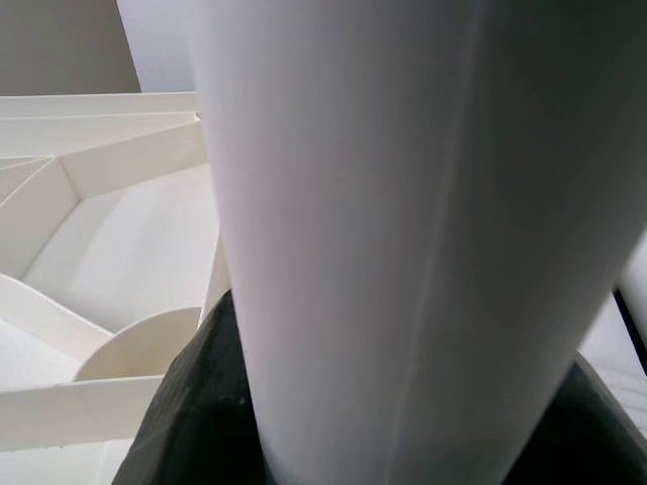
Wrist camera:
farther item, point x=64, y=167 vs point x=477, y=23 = point x=64, y=167
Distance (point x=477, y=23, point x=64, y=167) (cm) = 28.2
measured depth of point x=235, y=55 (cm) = 4.3
